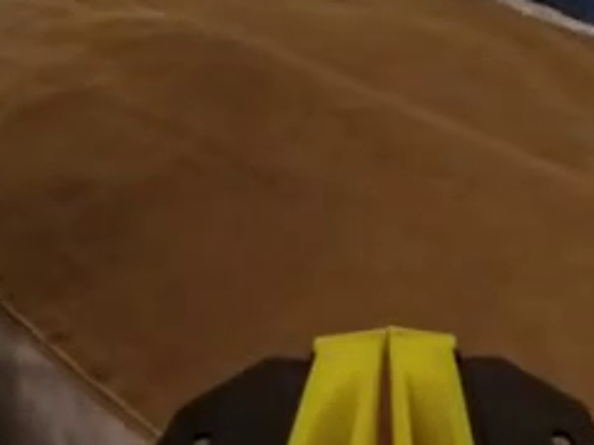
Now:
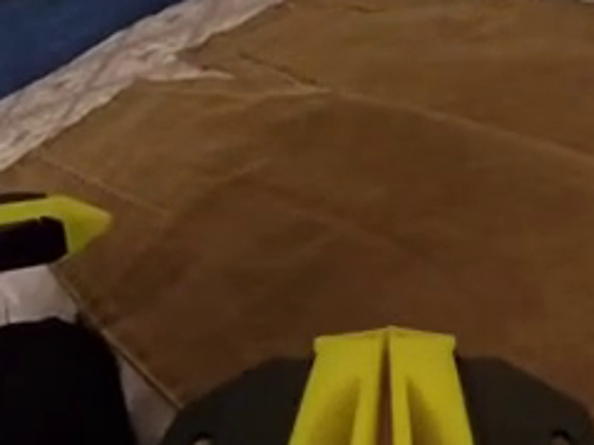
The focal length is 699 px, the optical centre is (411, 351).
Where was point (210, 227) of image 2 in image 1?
[43, 131]
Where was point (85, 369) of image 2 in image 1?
out of view
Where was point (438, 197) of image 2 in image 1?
[282, 131]
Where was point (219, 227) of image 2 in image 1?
[53, 133]
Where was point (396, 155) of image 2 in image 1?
[242, 88]
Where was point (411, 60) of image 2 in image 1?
[262, 6]
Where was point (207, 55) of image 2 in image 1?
out of view
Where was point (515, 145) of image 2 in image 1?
[361, 96]
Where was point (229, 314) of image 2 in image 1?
[59, 217]
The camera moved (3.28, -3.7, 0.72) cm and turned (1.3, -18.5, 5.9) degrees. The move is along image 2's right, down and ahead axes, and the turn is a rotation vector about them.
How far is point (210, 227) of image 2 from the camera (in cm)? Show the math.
Same point in image 1: (43, 131)
Lens distortion: too large to triangulate
Depth ≈ 56.8 cm
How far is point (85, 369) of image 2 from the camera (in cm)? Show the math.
Same point in image 1: out of view, so can't triangulate
Depth ≈ 50.1 cm
